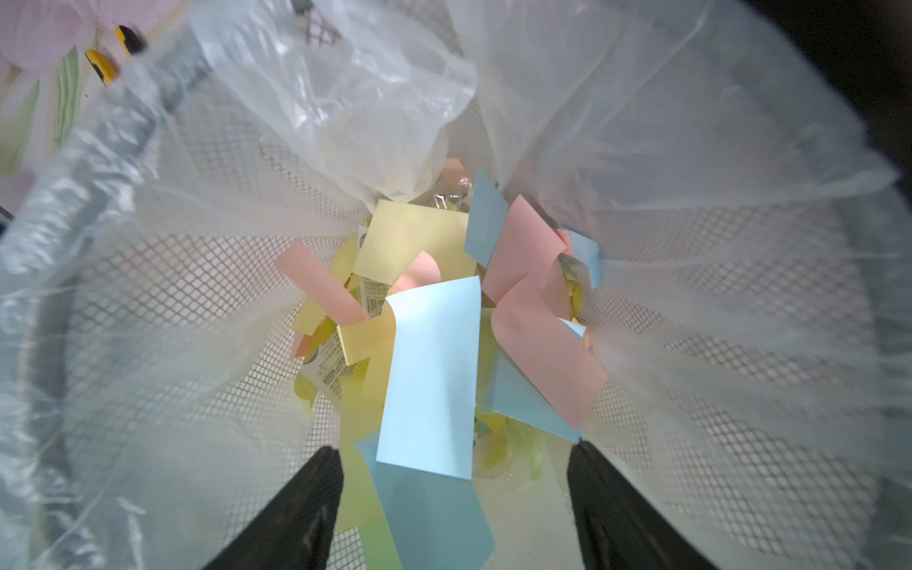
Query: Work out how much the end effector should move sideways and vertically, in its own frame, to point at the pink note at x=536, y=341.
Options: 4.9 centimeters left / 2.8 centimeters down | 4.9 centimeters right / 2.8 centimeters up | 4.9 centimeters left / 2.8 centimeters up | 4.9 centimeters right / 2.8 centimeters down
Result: 4.9 centimeters right / 2.8 centimeters down
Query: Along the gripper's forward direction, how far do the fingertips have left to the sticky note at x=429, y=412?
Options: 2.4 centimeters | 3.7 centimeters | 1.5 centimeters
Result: 3.7 centimeters
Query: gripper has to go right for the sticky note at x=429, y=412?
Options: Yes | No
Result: No
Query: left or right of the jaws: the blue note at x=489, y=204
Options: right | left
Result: right
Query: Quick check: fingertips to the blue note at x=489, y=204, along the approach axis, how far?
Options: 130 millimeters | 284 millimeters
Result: 130 millimeters
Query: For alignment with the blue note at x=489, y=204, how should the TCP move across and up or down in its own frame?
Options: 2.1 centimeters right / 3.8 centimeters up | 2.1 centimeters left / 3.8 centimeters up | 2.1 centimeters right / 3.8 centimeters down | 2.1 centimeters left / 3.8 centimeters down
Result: 2.1 centimeters right / 3.8 centimeters up
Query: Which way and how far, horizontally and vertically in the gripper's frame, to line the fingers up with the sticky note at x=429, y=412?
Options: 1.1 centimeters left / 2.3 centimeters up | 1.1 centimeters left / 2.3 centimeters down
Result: 1.1 centimeters left / 2.3 centimeters down
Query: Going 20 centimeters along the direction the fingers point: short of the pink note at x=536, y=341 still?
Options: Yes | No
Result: No
